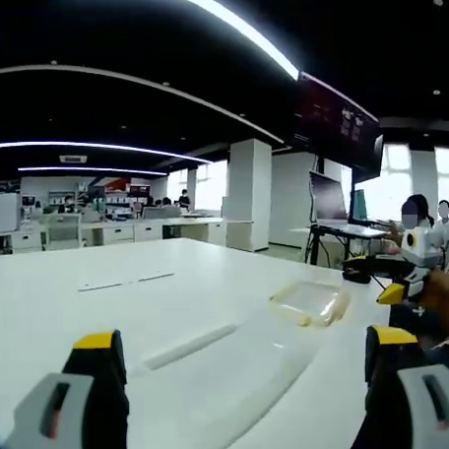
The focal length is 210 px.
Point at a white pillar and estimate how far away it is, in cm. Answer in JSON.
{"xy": [248, 202], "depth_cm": 451.7}
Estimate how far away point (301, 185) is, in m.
4.918
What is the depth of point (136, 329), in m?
0.294
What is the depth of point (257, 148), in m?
4.475
